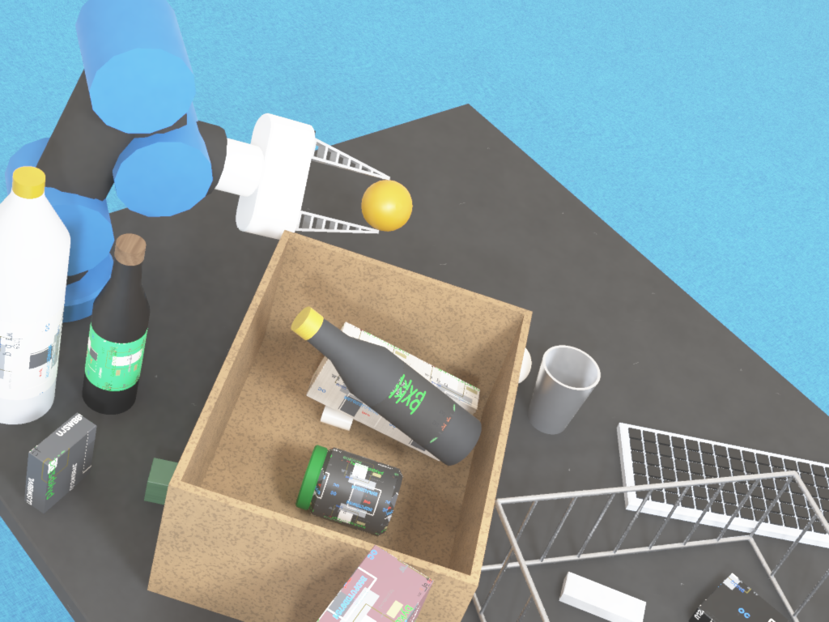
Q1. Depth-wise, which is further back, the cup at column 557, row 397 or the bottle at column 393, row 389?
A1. The cup.

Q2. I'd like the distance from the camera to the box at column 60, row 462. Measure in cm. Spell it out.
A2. One hundred thirty-three centimetres.

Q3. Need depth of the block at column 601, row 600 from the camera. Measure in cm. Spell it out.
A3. One hundred forty-five centimetres.

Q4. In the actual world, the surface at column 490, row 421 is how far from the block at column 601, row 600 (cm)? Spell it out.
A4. Twenty-three centimetres.

